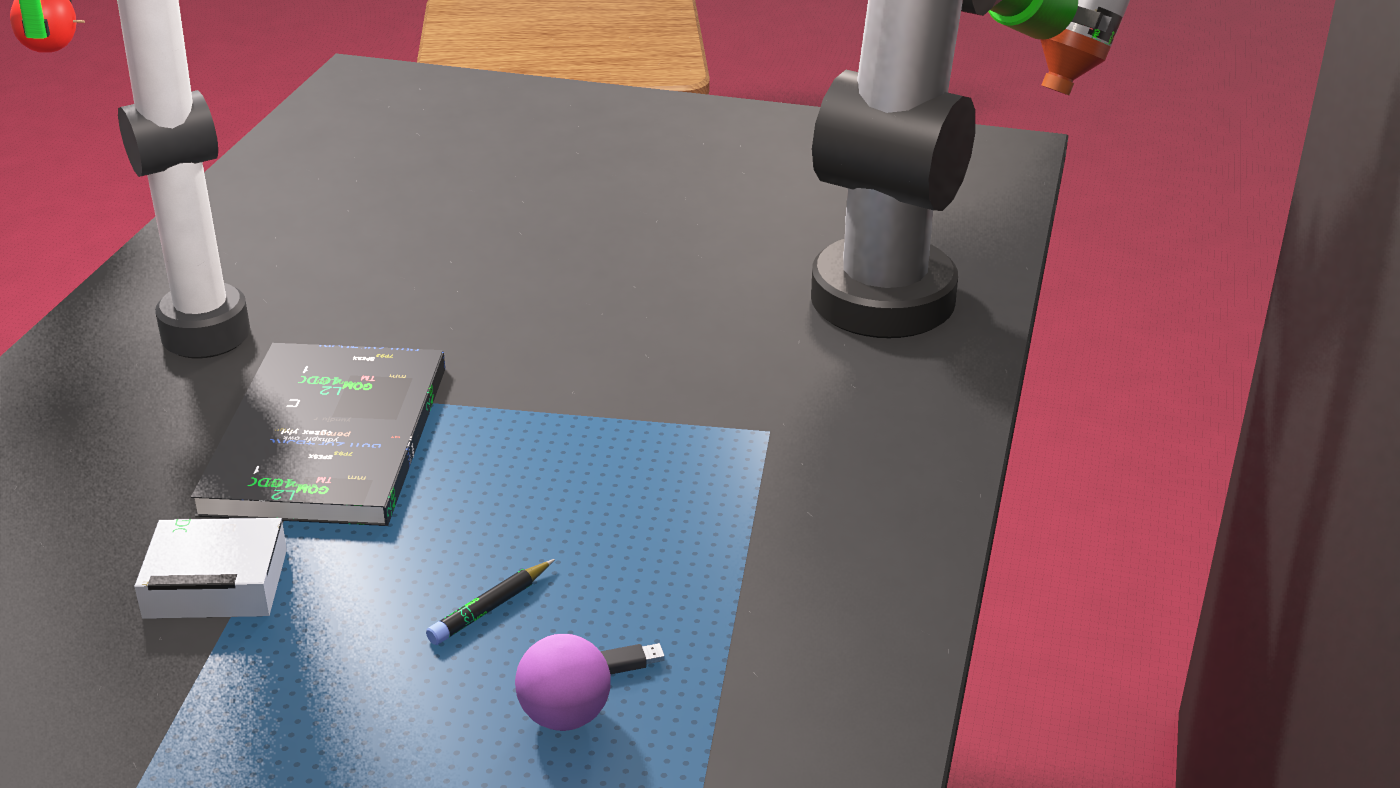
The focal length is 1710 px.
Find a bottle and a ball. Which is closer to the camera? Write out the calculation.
Bottle: at (1080, 46), depth ≈ 168.2 cm
Ball: at (562, 682), depth ≈ 98.8 cm
Compare the depths: 98.8 < 168.2
Answer: ball
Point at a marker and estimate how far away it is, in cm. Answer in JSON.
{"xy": [484, 603], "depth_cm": 110.1}
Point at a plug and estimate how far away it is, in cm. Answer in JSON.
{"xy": [632, 657], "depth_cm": 106.2}
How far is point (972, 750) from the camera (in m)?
2.038
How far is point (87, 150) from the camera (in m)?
3.370
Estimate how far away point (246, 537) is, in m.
1.128
